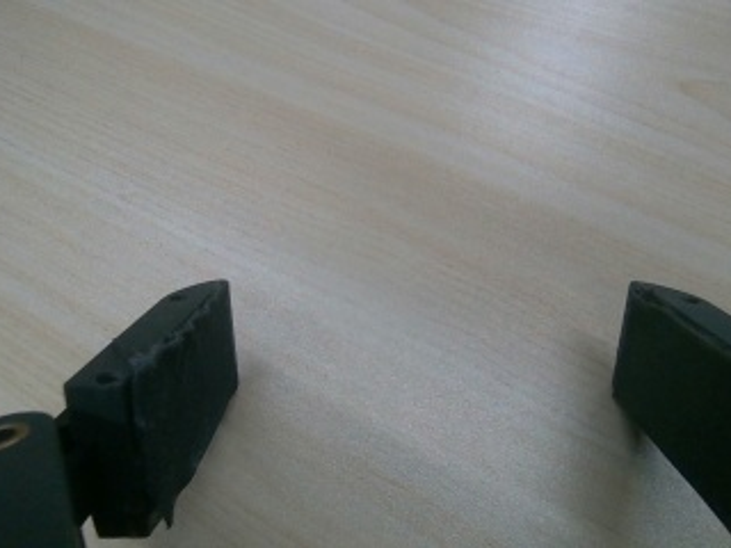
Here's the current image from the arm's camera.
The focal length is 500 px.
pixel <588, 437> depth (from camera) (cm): 9.9
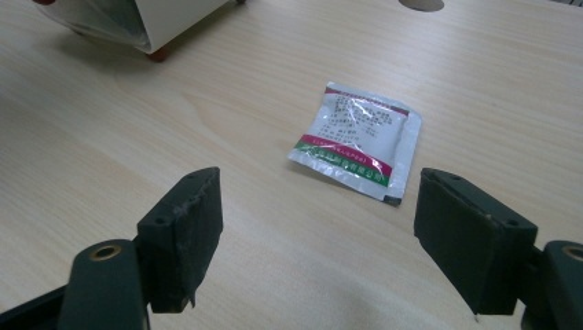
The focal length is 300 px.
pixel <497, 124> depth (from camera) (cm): 20.8
